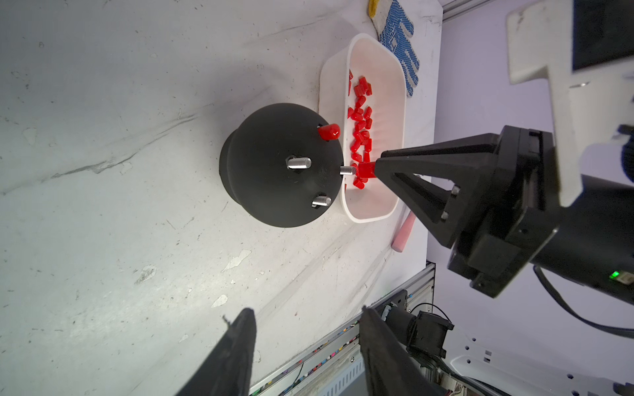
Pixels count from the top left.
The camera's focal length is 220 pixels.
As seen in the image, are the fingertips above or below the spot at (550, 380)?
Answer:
Above
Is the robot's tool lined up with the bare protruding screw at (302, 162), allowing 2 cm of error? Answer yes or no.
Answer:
No
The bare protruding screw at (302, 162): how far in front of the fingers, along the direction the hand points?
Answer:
10.2 cm
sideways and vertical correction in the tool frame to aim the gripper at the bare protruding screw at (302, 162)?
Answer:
Left by 0.7 cm, up by 3.1 cm
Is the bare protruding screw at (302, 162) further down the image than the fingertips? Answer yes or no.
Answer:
No
